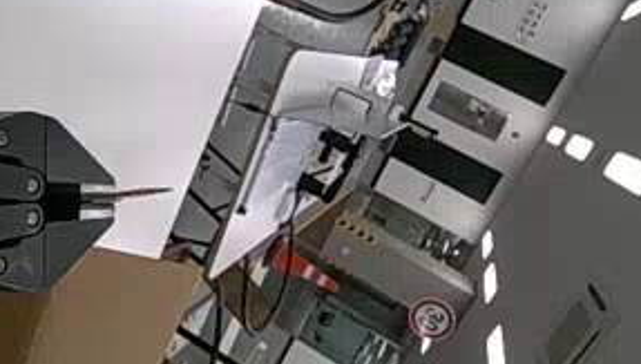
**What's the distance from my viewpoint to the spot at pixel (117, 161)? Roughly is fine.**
43 cm.

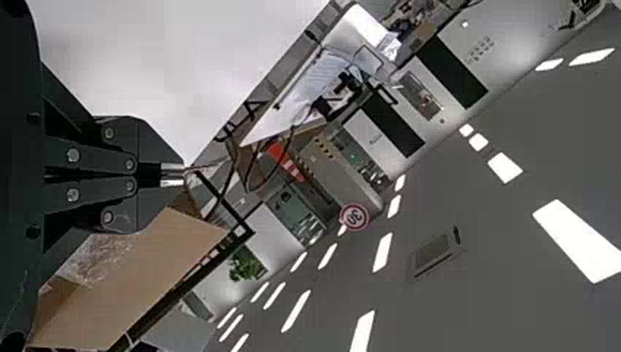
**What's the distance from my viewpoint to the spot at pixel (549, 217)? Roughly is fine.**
293 cm.

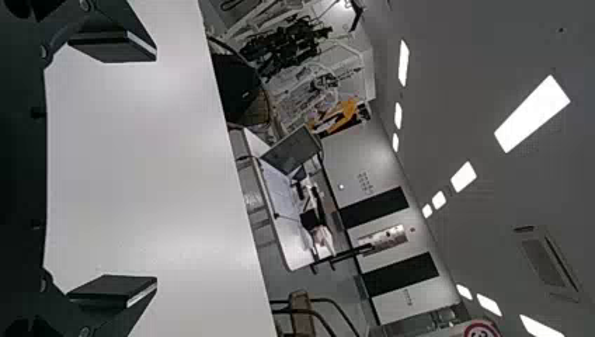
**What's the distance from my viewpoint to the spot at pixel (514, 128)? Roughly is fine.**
300 cm.

